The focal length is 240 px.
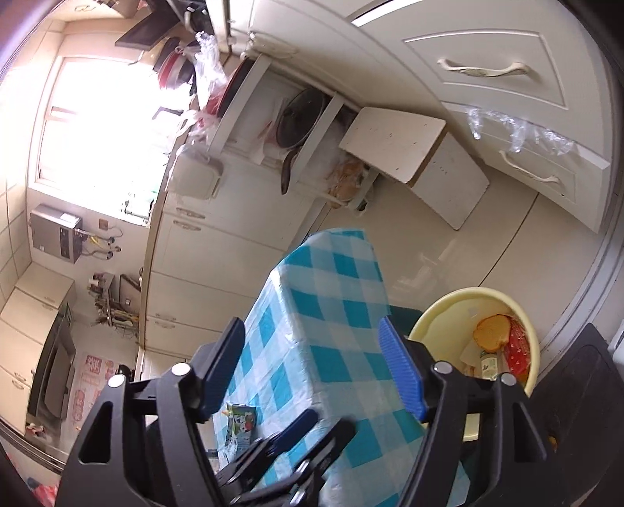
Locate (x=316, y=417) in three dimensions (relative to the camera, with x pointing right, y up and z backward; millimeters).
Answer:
(3, -146, -191)

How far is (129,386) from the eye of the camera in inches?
2.38

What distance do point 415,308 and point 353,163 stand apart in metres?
0.55

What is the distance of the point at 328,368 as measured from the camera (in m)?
0.28

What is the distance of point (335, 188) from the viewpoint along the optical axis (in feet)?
2.83

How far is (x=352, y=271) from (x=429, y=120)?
0.37m

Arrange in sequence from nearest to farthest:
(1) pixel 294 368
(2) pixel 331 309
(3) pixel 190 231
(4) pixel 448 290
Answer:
(1) pixel 294 368 < (2) pixel 331 309 < (4) pixel 448 290 < (3) pixel 190 231

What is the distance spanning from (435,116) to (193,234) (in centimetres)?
106.9

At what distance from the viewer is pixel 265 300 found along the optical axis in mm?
414

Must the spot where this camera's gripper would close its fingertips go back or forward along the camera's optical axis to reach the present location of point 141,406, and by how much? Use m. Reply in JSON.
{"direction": "back", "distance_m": 0.072}

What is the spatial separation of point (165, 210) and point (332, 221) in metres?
0.78

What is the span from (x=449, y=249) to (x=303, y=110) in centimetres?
66.1

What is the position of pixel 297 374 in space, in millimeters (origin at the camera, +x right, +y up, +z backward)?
(-18, -139, -273)

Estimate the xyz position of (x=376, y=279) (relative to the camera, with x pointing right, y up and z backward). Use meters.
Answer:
(0.141, -0.040, -0.520)

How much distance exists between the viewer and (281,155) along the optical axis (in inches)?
34.14

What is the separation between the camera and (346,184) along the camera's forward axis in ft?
2.76

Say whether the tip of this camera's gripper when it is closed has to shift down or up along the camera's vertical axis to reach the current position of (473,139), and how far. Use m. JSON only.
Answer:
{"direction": "up", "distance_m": 0.290}

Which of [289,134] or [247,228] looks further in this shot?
[247,228]

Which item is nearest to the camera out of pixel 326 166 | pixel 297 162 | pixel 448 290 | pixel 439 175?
pixel 439 175

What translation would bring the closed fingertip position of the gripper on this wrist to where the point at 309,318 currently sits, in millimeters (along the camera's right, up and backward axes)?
(-6, -47, -221)

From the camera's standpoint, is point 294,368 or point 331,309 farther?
point 331,309

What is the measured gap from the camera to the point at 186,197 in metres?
0.93

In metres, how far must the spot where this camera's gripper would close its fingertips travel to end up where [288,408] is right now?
0.21

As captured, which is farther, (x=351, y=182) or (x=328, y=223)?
(x=328, y=223)

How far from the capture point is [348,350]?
342 millimetres

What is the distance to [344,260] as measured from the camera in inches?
20.17

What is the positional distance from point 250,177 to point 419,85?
795 mm
